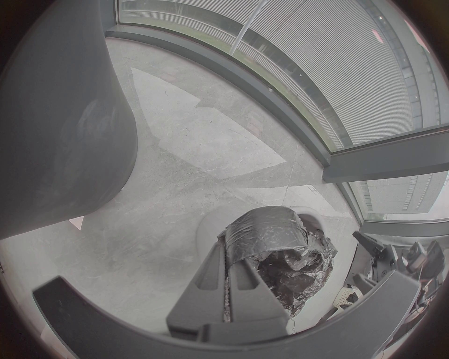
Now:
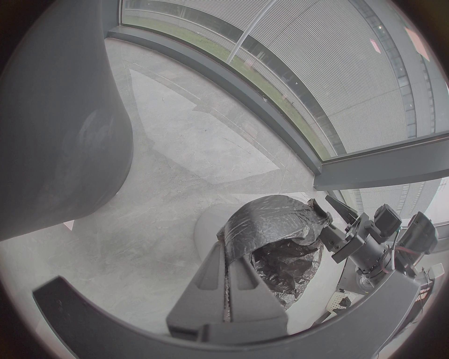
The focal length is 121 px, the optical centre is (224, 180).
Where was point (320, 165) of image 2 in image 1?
[328, 157]
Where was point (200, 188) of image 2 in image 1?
[207, 181]
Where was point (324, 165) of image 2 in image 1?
[333, 156]
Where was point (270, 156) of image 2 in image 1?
[278, 147]
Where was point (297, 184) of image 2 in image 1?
[306, 177]
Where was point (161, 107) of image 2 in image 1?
[165, 100]
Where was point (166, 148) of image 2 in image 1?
[171, 141]
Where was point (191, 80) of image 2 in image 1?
[194, 72]
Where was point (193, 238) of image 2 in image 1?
[202, 233]
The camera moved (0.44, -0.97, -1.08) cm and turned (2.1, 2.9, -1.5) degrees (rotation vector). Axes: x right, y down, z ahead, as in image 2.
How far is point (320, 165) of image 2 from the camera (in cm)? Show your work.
Match in image 1: (328, 157)
Lens distortion: too large to triangulate
Estimated depth ≈ 57.4 cm
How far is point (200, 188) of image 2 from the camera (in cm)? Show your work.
Match in image 1: (207, 181)
Lens distortion: small
With the camera's turn undone = (207, 181) rotated by (-2.1, -2.9, 1.5) degrees = (201, 185)
Parallax in y = 185 - 188 = -3 px, too small to triangulate
Estimated depth ≈ 33.8 cm
